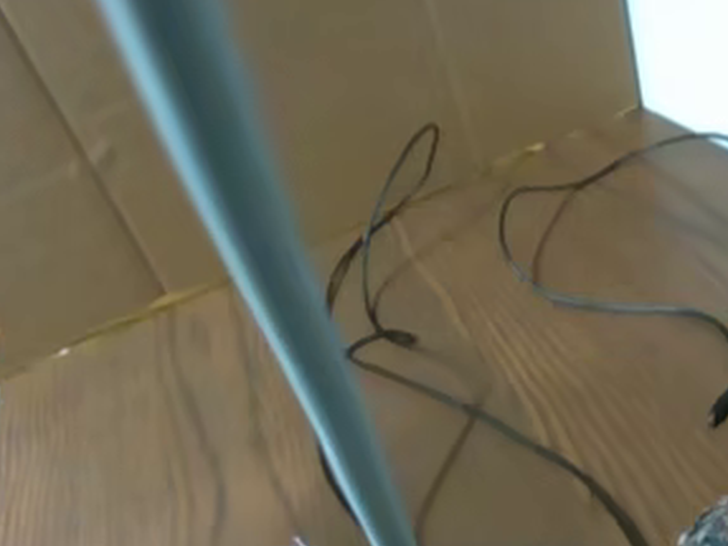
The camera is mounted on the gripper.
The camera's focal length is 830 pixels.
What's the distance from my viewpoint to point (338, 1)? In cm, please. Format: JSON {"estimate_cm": 86.1}
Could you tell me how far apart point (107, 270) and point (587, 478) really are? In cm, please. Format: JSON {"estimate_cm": 59.6}
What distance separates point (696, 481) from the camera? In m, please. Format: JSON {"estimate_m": 0.498}
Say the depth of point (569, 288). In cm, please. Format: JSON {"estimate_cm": 72.4}
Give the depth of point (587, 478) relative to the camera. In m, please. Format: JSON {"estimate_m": 0.533}
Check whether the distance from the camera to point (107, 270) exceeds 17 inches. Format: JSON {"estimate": true}
